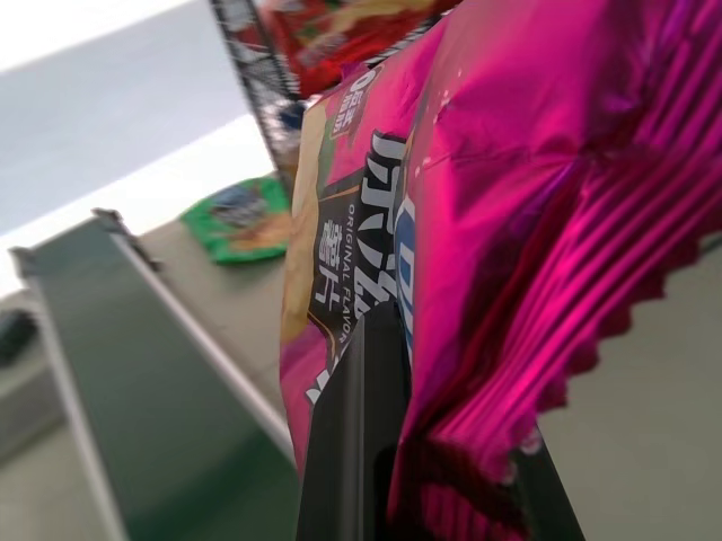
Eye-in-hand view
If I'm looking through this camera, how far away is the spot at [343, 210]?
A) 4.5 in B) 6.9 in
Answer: A
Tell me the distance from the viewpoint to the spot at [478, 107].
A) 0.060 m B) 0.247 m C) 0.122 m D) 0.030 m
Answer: A
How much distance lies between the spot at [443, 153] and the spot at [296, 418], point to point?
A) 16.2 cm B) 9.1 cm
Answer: B
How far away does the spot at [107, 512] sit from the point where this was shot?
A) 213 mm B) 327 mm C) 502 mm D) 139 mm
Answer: A
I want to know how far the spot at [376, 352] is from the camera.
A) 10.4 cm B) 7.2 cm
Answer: B
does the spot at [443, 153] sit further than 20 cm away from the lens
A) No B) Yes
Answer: A
